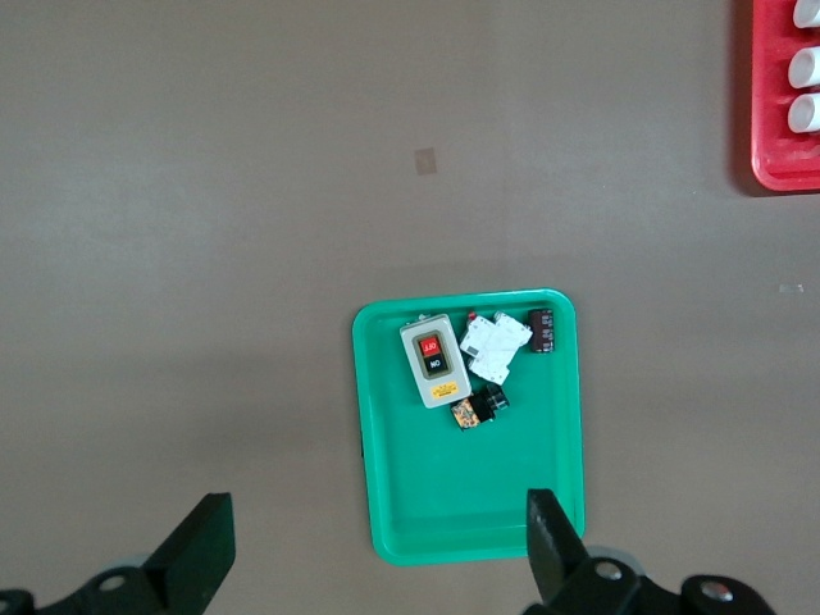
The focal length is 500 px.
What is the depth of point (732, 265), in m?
0.60
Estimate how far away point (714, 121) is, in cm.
58.4
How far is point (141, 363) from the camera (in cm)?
61.8
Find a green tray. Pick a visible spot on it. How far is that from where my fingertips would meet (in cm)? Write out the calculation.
Where the fingertips would meet: pixel (382, 500), depth ≈ 16.4 cm
Green tray: pixel (449, 487), depth ≈ 63.5 cm
Ahead = object depth - fingertip depth = 63.5 - 16.4 = 47.1 cm
Right of the fingertips ≈ 5.5 cm
Down from the fingertips ≈ 16.1 cm
Distance = sqrt(ahead^2 + right^2 + down^2) = sqrt(47.1^2 + 5.5^2 + 16.1^2) = 50.1 cm
